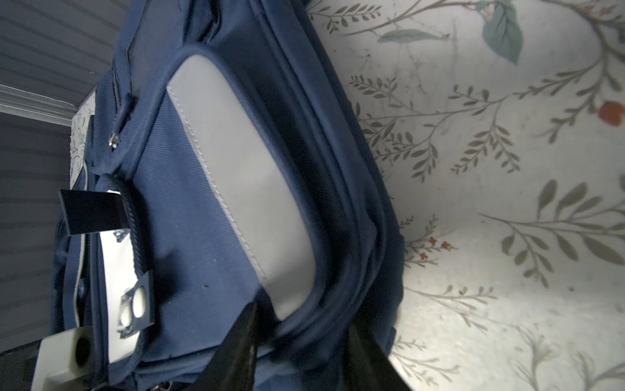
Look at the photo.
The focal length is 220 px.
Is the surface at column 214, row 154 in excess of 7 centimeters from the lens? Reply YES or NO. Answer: YES
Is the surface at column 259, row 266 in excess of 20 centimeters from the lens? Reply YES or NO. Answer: NO
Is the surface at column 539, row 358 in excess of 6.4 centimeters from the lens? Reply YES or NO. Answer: YES
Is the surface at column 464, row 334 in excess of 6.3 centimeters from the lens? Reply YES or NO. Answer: YES
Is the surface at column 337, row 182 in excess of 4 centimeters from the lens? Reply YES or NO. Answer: YES
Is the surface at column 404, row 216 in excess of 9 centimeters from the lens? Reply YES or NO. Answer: YES
